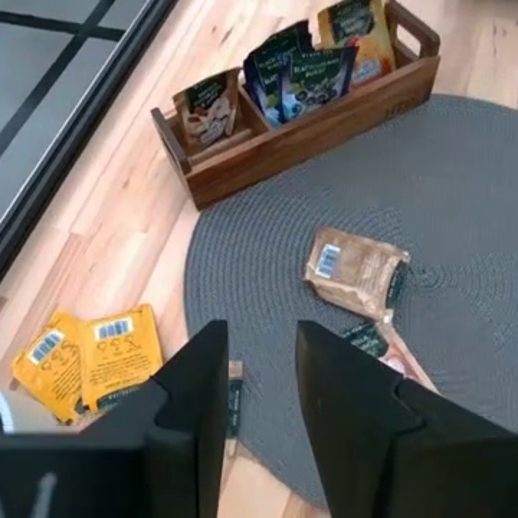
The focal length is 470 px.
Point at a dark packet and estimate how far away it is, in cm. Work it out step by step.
Position in the image: (318, 71)
Edges: (280, 87), (350, 80)
Apparent span = sqrt((350 - 280)^2 + (87 - 80)^2) = 70 px
Real span: about 5.9 cm
Depth = focal length * real span / apparent span = 470 * 5.9 / 70 = 39.6 cm
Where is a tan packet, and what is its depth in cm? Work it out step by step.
Position in the image: (356, 265)
Edges: (308, 258), (400, 287)
Apparent span = sqrt((400 - 308)^2 + (287 - 258)^2) = 96 px
Real span: about 7.3 cm
Depth = focal length * real span / apparent span = 470 * 7.3 / 96 = 35.7 cm
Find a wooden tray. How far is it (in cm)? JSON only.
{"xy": [264, 150], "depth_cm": 39.0}
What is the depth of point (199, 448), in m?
0.061
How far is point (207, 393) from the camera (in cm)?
7.1
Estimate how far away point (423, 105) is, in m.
0.432
